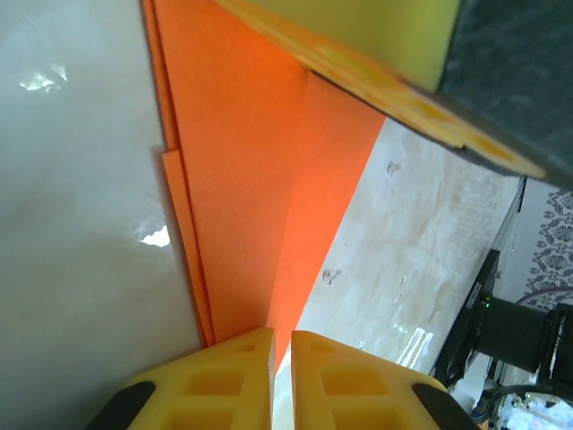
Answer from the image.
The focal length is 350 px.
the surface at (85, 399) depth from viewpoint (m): 0.061
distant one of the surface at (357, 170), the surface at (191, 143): surface at (357, 170)
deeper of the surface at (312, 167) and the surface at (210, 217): surface at (312, 167)
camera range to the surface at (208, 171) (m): 0.070
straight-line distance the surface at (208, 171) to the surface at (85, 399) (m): 0.046
